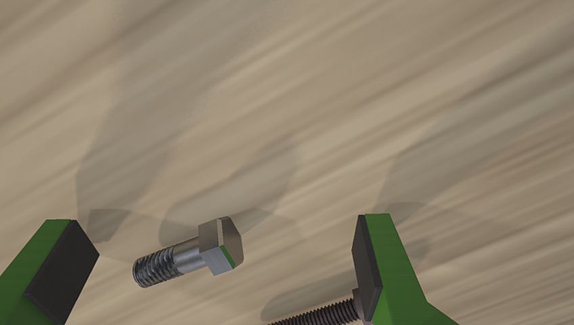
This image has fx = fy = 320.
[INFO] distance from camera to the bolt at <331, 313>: 11 cm
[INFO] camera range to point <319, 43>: 8 cm
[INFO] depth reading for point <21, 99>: 9 cm
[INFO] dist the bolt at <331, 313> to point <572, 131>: 9 cm
